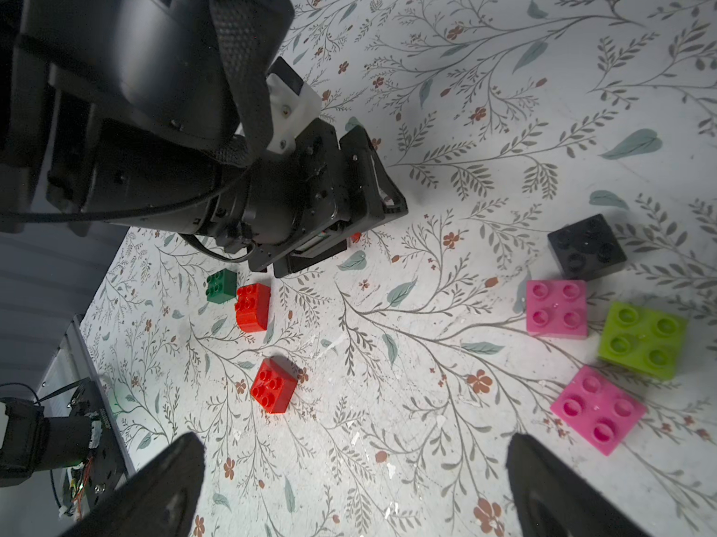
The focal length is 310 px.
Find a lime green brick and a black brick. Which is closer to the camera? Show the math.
Lime green brick: at (642, 340), depth ≈ 16.9 cm
Black brick: at (586, 246), depth ≈ 19.5 cm
Compare the depths: 16.9 < 19.5
Answer: lime green brick
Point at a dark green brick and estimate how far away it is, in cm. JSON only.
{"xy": [221, 286], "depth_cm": 38.4}
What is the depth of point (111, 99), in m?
0.12
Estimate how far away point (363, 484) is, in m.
0.24
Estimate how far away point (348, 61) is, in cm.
40.8
